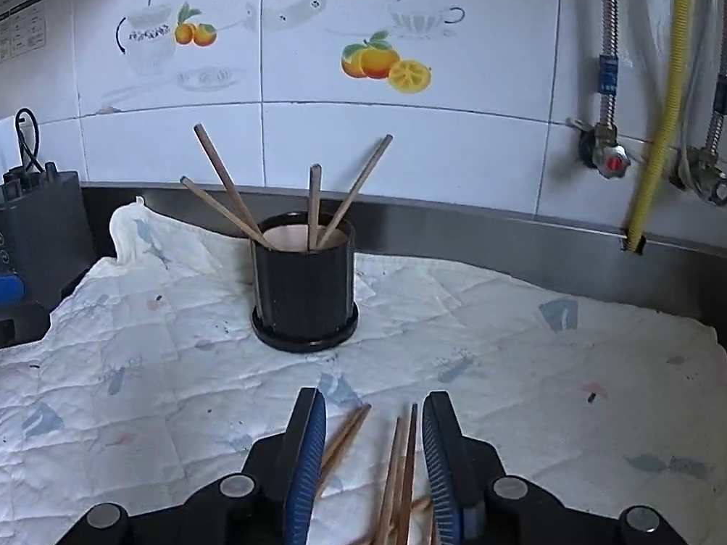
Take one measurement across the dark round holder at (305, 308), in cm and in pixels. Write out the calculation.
True size ~ 8.7 cm
Opposite edges: (254, 289), (352, 285)
Size in the image = sqrt((352 - 254)**2 + (289 - 285)**2) = 98 px
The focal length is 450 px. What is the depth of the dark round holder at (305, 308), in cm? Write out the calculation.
Distance = focal length * true size / size in the image = 450 * 8.7 / 98 = 39.9 cm
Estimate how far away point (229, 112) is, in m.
0.454
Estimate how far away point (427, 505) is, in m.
0.253
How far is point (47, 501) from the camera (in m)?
0.222
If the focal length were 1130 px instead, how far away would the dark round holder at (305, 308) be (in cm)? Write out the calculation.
Distance = focal length * true size / size in the image = 1130 * 8.7 / 98 = 100.3 cm
